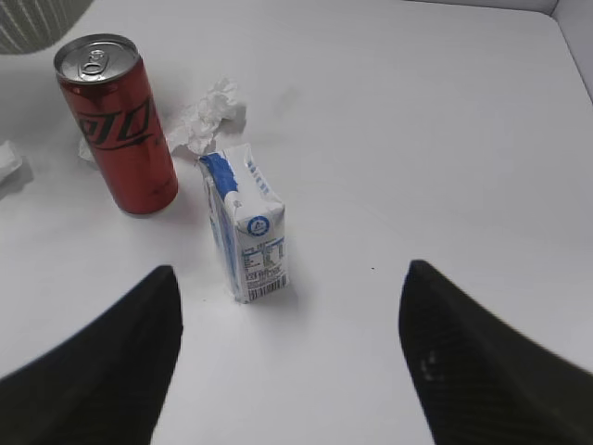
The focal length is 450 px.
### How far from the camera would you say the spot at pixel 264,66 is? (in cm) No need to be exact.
54 centimeters.

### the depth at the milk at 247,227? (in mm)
276 millimeters.

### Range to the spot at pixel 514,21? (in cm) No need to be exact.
61 centimeters.

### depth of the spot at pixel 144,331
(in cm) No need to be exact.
9 centimeters.

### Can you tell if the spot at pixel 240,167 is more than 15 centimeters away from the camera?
Yes.

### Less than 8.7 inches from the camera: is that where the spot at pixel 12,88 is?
No.

